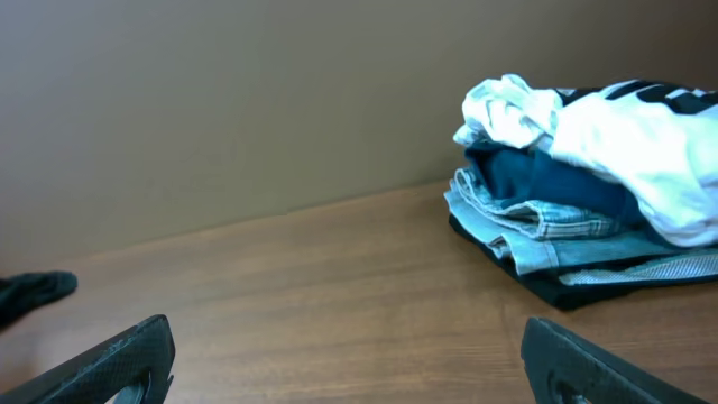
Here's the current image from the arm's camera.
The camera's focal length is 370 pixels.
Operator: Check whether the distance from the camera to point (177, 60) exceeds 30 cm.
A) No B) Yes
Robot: B) Yes
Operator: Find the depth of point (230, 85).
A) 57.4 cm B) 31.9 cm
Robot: A) 57.4 cm
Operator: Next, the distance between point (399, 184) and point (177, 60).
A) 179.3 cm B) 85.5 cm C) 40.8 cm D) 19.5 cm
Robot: C) 40.8 cm
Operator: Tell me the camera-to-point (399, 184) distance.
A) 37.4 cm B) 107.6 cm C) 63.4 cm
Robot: C) 63.4 cm
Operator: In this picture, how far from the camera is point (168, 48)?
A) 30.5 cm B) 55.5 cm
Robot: B) 55.5 cm
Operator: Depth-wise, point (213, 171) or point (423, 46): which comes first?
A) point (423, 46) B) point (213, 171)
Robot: A) point (423, 46)
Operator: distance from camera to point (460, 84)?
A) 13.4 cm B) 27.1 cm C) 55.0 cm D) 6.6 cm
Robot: C) 55.0 cm
